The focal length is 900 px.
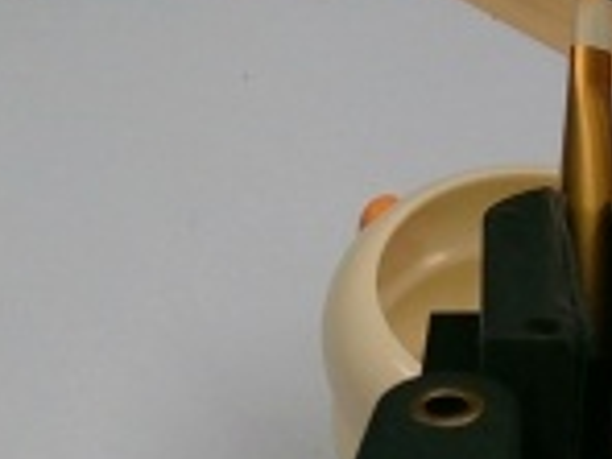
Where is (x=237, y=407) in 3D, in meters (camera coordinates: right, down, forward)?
(-0.021, 0.060, 0.313)

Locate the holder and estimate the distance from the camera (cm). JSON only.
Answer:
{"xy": [432, 287], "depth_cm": 25.4}

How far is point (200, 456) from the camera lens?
300 millimetres

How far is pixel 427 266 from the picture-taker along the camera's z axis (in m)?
0.249

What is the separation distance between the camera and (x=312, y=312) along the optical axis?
0.341m

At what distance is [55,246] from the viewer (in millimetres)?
379

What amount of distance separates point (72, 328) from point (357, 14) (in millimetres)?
239

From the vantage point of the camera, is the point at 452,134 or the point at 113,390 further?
the point at 452,134

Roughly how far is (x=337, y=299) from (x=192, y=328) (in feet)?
0.448

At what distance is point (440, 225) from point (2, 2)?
360 millimetres

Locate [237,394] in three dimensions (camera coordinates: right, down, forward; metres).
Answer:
(-0.021, 0.056, 0.317)

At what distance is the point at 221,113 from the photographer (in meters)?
0.435

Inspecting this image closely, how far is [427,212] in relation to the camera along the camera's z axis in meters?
0.235

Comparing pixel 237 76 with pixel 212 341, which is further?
pixel 237 76

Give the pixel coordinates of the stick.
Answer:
(589,113)

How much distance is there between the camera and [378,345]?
197 mm

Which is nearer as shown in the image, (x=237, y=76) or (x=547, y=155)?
(x=547, y=155)

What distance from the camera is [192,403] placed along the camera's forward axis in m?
0.316

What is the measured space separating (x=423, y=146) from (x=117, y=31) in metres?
0.183
